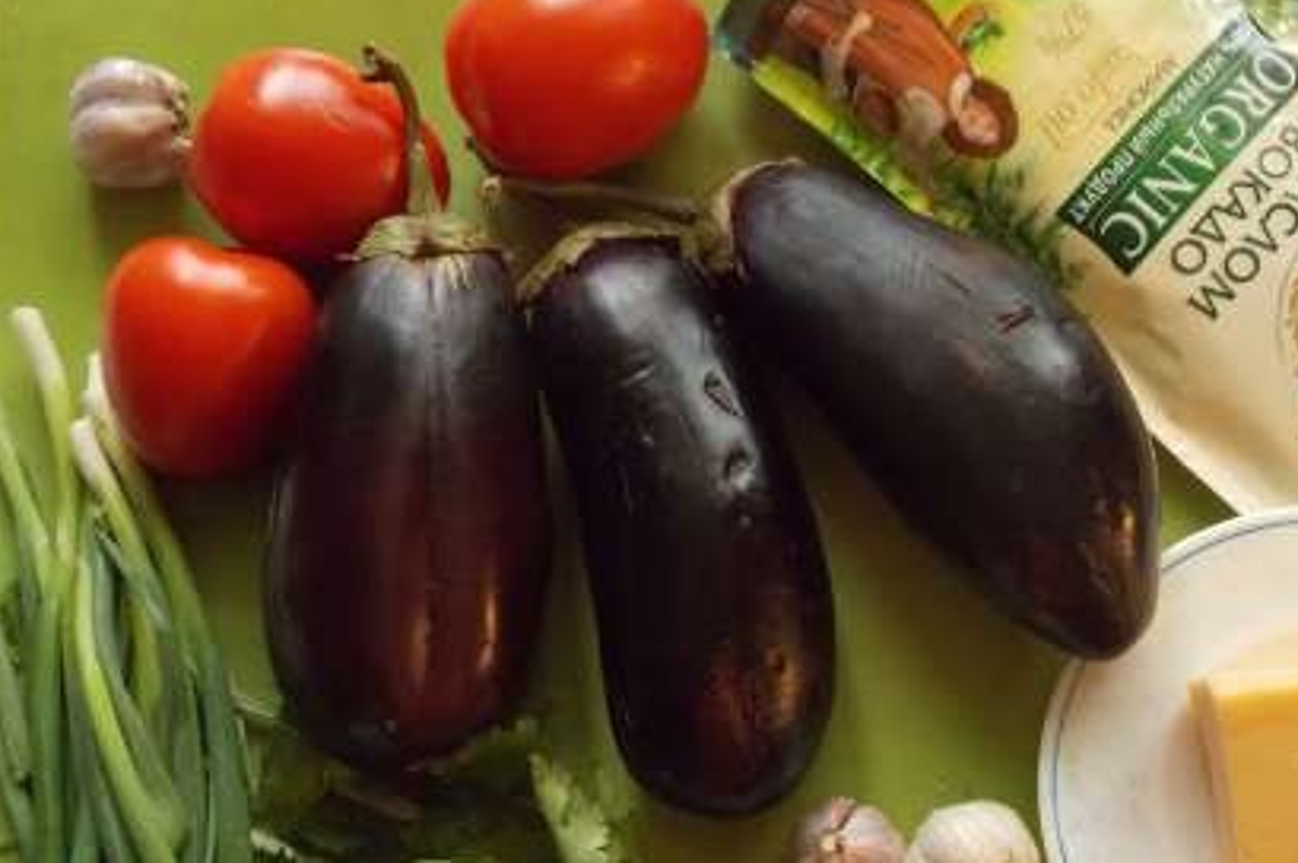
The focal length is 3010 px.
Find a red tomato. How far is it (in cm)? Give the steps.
Position in the image: (576, 61)
Edges: (452, 90), (702, 30)
Span in pixels = √((702 - 452)² + (90 - 30)²) = 257 px
Actual span ≈ 6.9 cm
Distance = focal length × actual span / span in pixels = 3010 × 6.9 / 257 = 80.8 cm
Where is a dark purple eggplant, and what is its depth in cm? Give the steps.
Position in the image: (410, 506)
Edges: (385, 766), (410, 106)
Span in pixels = √((410 - 385)² + (766 - 106)²) = 660 px
Actual span ≈ 16.8 cm
Distance = focal length × actual span / span in pixels = 3010 × 16.8 / 660 = 76.6 cm
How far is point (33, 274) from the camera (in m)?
0.837
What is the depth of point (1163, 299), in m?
0.833
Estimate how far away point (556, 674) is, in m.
0.822
